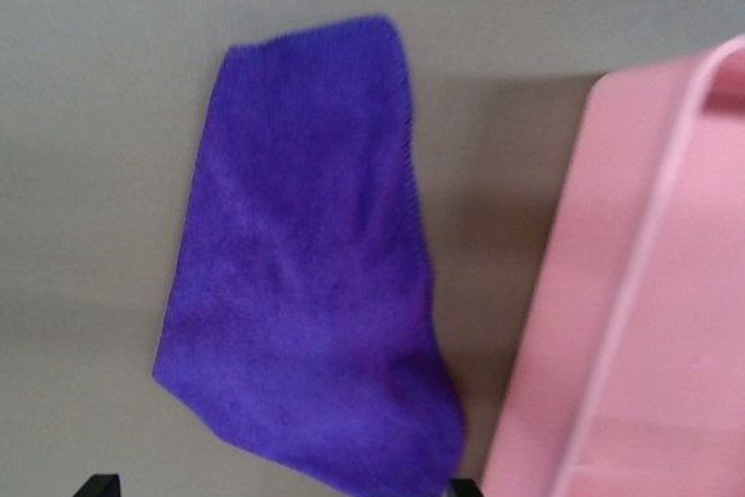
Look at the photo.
(1) Determine the physical width of the cloth.
Solution: 14.9 centimetres
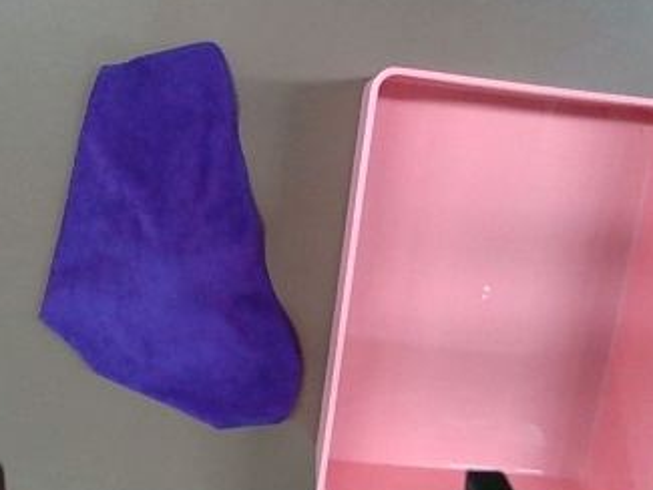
(2) Determine the physical width of the purple cloth.
Solution: 16.4 centimetres
